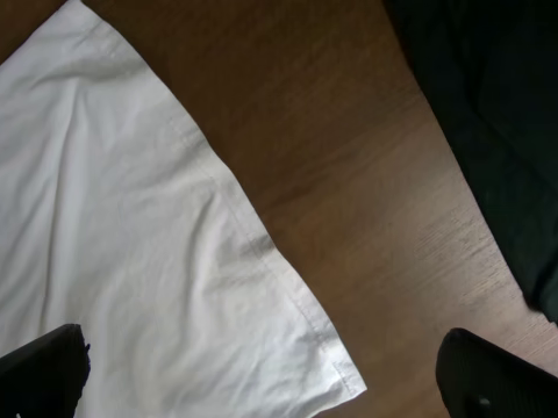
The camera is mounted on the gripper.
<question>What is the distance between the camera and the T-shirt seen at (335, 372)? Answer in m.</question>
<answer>0.391 m</answer>
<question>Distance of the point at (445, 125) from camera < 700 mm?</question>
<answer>Yep</answer>
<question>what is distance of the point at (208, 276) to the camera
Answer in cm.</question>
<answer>36.6 cm</answer>
